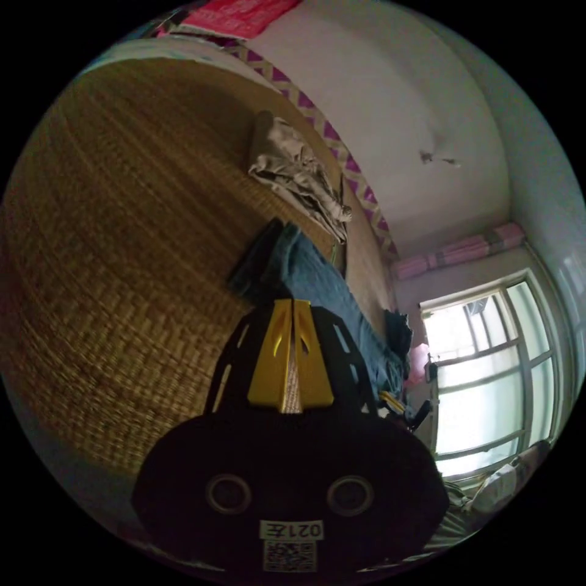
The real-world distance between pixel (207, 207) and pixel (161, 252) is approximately 3.0 inches.
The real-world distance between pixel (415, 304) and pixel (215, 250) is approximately 71.0 inches.
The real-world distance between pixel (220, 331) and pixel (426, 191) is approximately 74.8 inches.
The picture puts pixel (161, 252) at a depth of 4.4 inches.
